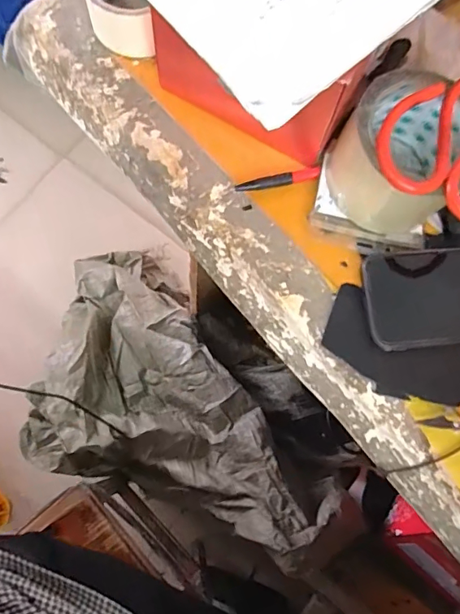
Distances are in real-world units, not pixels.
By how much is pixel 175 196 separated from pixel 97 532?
333 mm

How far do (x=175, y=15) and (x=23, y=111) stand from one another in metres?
1.18

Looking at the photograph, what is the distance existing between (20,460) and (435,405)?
39.85 inches

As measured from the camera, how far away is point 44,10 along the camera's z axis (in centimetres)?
46.0

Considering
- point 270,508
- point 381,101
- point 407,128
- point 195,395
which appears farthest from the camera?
point 195,395

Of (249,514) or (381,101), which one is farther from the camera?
(249,514)

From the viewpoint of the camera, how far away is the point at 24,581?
0.30 metres

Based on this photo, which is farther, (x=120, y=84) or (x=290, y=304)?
(x=120, y=84)

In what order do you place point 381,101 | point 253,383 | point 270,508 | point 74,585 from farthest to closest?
1. point 253,383
2. point 270,508
3. point 381,101
4. point 74,585

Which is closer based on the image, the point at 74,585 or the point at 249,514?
the point at 74,585

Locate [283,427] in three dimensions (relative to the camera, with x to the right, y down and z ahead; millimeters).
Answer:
(95, 217, 824)

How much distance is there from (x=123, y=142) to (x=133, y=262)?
1.983 feet

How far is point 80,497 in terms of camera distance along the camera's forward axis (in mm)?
458

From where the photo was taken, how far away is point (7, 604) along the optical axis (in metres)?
0.28

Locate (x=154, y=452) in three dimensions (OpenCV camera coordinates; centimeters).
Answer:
(-12.5, 24.4, 75.6)

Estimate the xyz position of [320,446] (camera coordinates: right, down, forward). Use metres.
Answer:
(0.158, 0.245, 0.806)

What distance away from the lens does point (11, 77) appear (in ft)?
4.29

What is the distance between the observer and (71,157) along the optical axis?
125.4cm

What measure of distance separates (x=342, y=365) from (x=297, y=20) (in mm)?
238

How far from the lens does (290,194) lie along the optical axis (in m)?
0.41

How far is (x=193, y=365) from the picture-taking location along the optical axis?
774 millimetres

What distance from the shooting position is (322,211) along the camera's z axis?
1.320 ft
